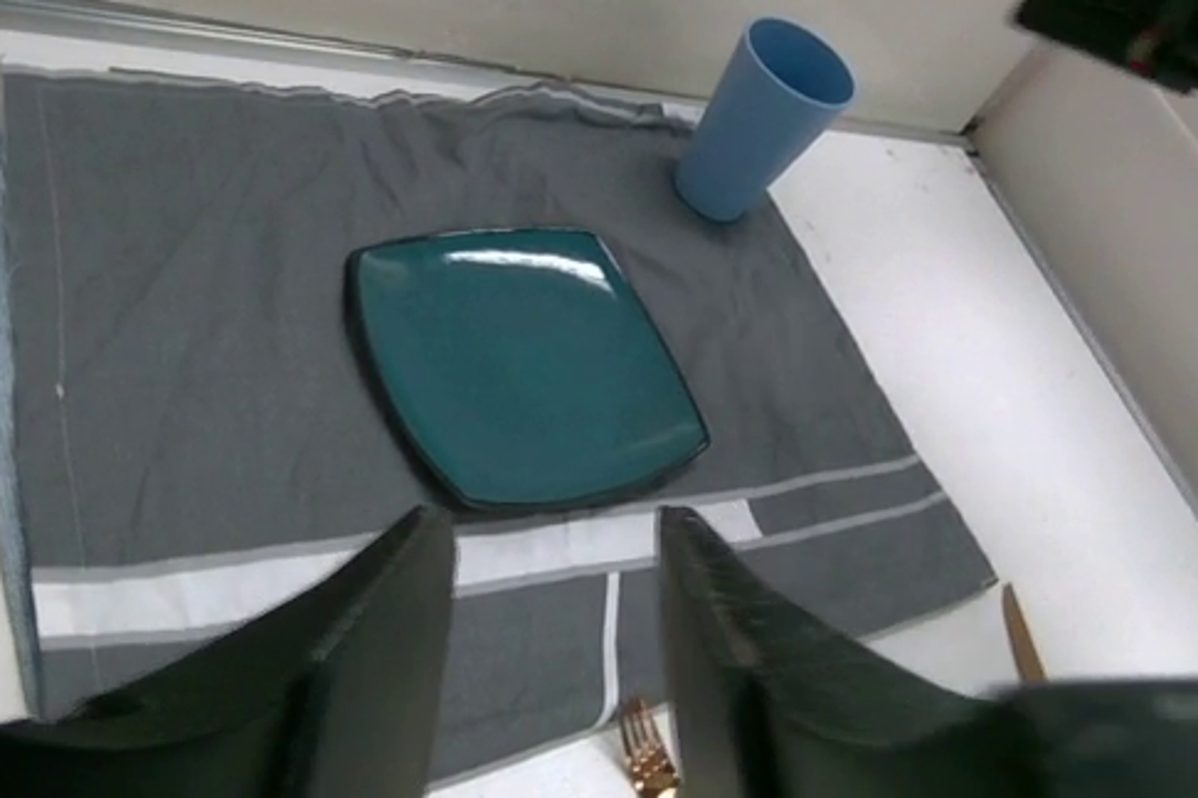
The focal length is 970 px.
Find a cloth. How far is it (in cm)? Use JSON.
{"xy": [210, 459], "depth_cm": 44.7}
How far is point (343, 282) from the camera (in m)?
0.530
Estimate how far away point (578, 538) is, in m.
0.511
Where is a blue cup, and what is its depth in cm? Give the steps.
Pixel: (785, 77)
Edges: (681, 194), (820, 40)
Apparent span = sqrt((820 - 681)^2 + (194 - 40)^2) = 207 px
Physical span ≈ 13.9 cm
Depth = focal length * physical span / apparent span = 970 * 13.9 / 207 = 65.1 cm
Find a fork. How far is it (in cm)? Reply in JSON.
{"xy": [654, 774], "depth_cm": 45.9}
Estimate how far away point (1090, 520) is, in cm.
71.0
